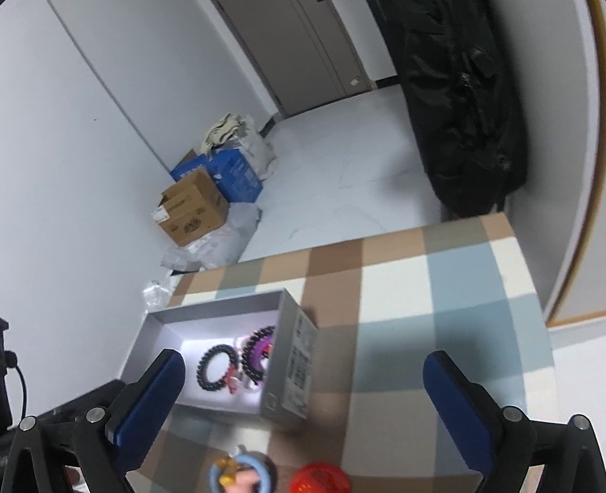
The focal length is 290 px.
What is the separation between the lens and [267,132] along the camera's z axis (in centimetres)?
230.2

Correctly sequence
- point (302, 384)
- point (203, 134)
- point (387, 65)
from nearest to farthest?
point (302, 384) < point (203, 134) < point (387, 65)

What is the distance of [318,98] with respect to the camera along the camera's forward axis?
2.239 m

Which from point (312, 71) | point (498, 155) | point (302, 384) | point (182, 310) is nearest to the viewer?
point (302, 384)

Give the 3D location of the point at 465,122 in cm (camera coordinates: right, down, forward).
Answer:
(20.7, -16.5, 30.2)

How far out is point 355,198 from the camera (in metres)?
1.102

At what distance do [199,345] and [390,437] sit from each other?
227mm

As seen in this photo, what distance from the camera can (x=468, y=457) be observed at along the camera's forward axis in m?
0.056

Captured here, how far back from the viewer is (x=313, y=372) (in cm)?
21.6

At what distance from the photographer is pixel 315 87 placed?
2.167m

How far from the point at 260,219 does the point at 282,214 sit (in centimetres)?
11.6

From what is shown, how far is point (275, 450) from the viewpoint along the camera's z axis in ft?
0.582

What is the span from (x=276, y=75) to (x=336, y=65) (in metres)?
0.521

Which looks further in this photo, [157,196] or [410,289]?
[157,196]

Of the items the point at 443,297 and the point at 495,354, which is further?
the point at 443,297

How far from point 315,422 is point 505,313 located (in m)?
0.165

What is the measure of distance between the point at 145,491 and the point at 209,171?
124.6 cm

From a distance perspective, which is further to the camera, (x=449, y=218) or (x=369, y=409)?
(x=449, y=218)

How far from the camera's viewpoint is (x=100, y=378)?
781 millimetres

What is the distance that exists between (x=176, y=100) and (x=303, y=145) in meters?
0.834

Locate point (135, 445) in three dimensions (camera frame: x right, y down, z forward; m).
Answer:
(-0.049, 0.055, 0.056)

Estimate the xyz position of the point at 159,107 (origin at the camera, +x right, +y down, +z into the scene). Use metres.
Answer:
(-0.761, -0.758, 1.265)

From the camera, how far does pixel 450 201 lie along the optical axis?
0.427m
